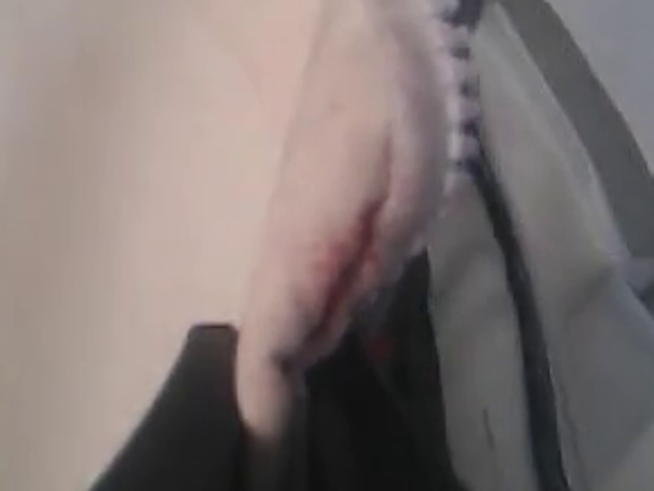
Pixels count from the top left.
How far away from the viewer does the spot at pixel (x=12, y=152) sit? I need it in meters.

0.232 m.

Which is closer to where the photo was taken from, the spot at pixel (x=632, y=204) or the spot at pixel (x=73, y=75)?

The spot at pixel (x=73, y=75).

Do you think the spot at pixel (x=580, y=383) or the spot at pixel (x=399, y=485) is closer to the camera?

The spot at pixel (x=399, y=485).

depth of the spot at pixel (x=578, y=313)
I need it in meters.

0.375 m.

